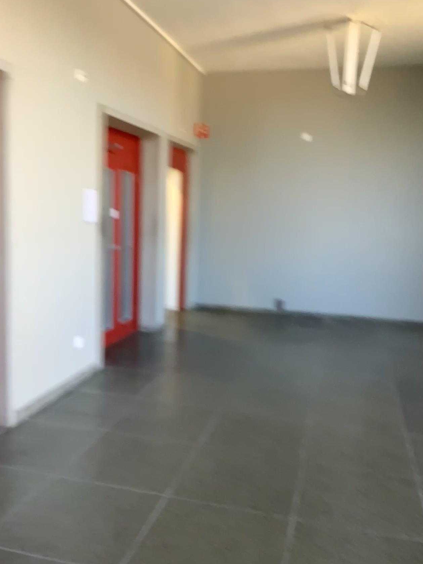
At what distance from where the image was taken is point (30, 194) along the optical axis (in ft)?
12.5

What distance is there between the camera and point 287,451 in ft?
11.8

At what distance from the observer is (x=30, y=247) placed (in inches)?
153

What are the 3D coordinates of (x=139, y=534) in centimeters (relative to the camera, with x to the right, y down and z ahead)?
(-35, 121, 265)

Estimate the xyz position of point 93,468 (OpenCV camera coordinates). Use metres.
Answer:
(-0.70, 1.11, 3.25)

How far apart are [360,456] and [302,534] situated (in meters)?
1.00

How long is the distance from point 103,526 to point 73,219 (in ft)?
8.44

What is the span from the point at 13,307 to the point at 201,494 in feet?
5.87

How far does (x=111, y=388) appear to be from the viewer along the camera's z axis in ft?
15.2

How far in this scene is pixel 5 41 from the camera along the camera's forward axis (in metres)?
3.41

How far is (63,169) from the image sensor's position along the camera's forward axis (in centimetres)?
426

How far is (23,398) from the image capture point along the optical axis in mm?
3930

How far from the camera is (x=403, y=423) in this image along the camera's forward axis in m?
4.14

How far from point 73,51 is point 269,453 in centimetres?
337

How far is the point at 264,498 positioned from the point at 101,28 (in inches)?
157

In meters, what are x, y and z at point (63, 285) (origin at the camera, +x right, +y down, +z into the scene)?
(-1.21, 0.03, 4.43)

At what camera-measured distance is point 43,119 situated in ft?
12.8

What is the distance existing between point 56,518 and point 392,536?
1.67 metres
